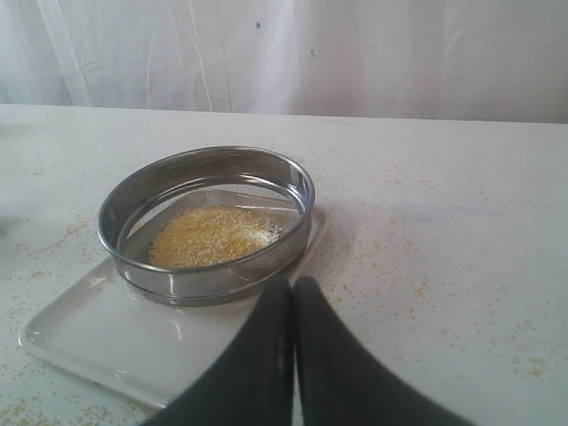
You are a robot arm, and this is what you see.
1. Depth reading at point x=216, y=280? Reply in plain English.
The camera sees point x=216, y=280 at a depth of 34.8 cm.
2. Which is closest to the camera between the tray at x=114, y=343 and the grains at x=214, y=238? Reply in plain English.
When the tray at x=114, y=343 and the grains at x=214, y=238 are compared by distance to the camera, the closer is the tray.
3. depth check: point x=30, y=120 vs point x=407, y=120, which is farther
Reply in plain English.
For point x=30, y=120 versus point x=407, y=120, the deeper object is point x=30, y=120.
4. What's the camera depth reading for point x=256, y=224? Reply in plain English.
The distance between the lens and point x=256, y=224 is 45.8 cm.
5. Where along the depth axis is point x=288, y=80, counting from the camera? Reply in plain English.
Looking through the camera, point x=288, y=80 is about 77.8 cm away.
